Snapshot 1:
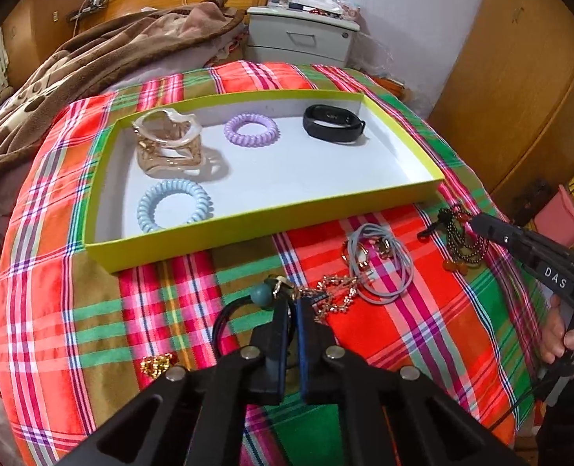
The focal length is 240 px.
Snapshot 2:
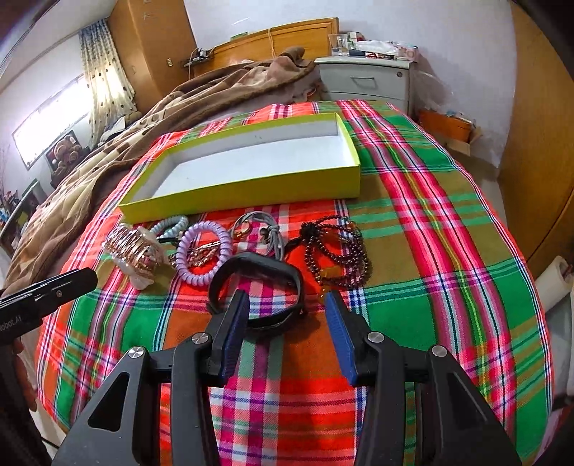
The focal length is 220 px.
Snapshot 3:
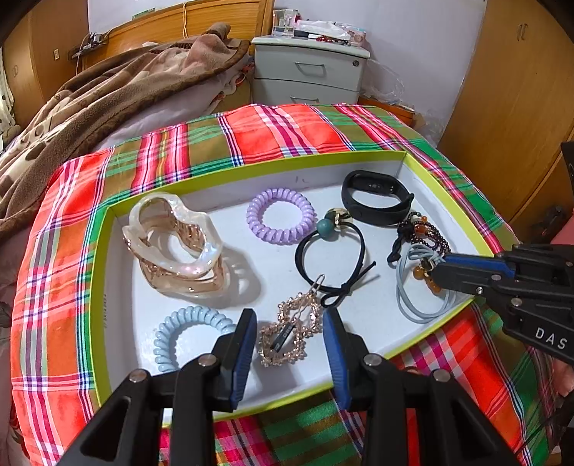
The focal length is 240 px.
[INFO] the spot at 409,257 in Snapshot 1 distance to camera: 16.9 cm
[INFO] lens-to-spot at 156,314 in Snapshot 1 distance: 12.3 cm
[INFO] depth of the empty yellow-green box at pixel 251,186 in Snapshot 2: 18.9 cm
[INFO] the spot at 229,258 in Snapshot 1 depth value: 15.0 cm
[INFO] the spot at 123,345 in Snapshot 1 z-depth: 10.7 cm
